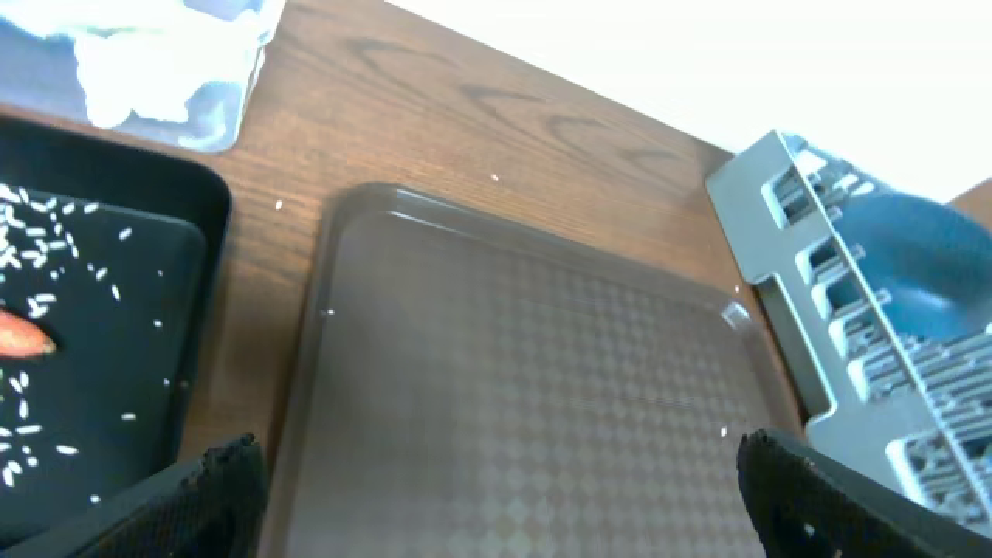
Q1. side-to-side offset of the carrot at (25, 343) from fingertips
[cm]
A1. Something like 19.5 centimetres to the left.

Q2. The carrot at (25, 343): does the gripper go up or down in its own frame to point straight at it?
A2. Shift down.

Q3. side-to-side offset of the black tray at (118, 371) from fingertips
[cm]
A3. Something like 17.3 centimetres to the left.

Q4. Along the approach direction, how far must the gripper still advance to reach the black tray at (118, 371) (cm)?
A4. That'd be 11.4 centimetres.

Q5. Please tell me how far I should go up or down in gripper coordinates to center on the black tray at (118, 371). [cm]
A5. You'd move 6.5 centimetres down.

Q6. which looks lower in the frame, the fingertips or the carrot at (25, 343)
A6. The fingertips are lower in the frame.

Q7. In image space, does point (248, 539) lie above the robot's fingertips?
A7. No.

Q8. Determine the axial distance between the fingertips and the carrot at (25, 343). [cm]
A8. The carrot at (25, 343): 10.1 centimetres.

